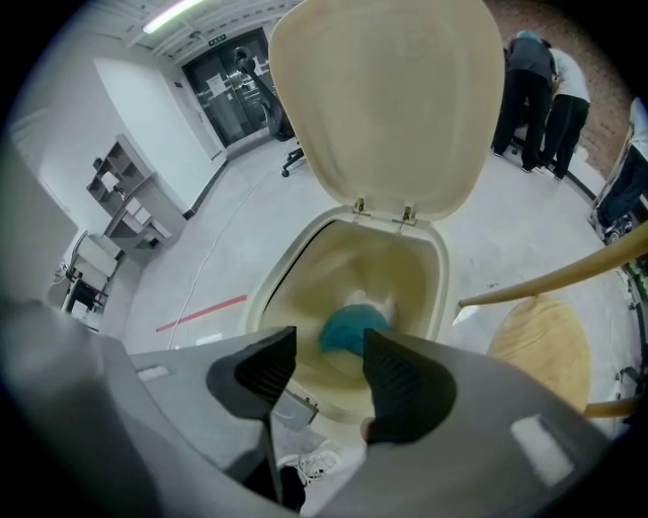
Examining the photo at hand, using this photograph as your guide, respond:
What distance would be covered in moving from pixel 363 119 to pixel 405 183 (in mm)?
78

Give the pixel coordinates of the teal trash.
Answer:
(354, 329)

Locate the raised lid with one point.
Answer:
(390, 102)

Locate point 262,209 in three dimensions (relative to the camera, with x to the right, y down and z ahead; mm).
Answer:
(-484, -335, 1066)

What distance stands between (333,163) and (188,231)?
189.7cm

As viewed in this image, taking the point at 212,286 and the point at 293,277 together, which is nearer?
the point at 293,277

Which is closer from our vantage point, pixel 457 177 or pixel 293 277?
pixel 457 177

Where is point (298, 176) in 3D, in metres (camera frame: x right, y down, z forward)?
(-0.258, -0.688, 1.245)

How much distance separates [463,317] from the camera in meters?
0.398

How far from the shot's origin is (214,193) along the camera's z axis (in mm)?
1735

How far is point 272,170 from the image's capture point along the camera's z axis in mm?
1523

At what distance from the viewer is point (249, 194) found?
1309mm

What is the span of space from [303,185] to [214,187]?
6.042 ft

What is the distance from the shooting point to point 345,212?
0.735ft

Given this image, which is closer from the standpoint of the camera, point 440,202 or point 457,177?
point 457,177

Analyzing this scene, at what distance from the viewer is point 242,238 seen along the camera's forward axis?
3.058ft

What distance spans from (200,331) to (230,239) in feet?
2.044

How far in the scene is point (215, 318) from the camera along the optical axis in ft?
2.087

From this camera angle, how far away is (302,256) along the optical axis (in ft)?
0.718
